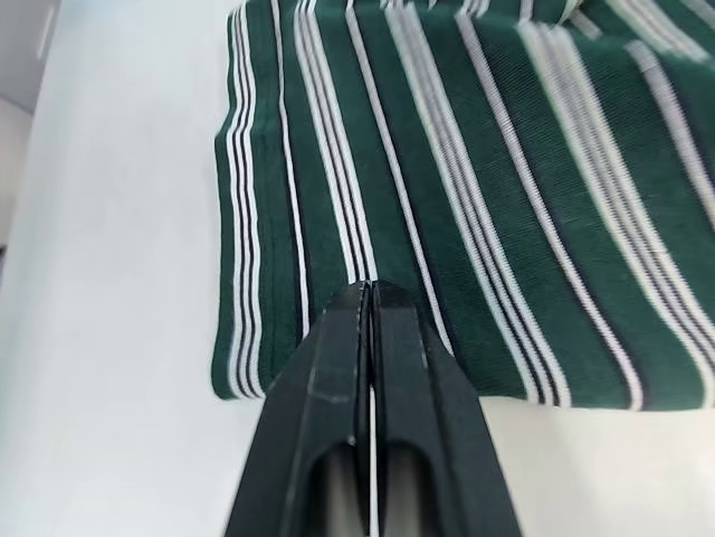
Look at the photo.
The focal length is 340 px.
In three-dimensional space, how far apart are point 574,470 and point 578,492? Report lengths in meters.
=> distance from point 574,470 to point 578,492 is roughly 0.006 m
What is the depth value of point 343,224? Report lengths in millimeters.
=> The z-distance from the camera to point 343,224 is 111 mm.
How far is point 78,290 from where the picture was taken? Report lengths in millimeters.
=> The z-distance from the camera to point 78,290 is 148 mm.
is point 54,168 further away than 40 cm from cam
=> no
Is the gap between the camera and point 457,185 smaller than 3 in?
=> no
